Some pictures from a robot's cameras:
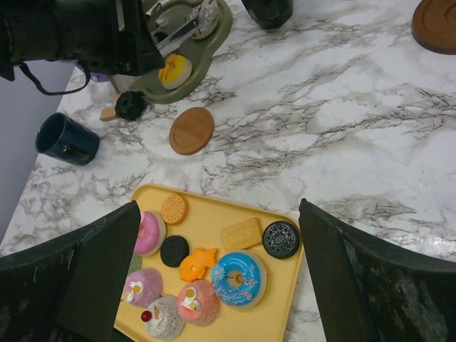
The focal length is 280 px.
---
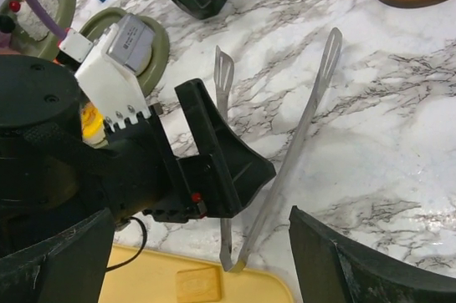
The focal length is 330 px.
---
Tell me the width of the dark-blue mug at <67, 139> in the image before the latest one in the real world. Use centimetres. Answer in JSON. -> {"answer_cm": 8.0}
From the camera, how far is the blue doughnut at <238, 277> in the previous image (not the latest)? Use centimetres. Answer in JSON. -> {"answer_cm": 34.0}
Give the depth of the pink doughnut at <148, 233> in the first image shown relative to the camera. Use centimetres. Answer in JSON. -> {"answer_cm": 41.6}
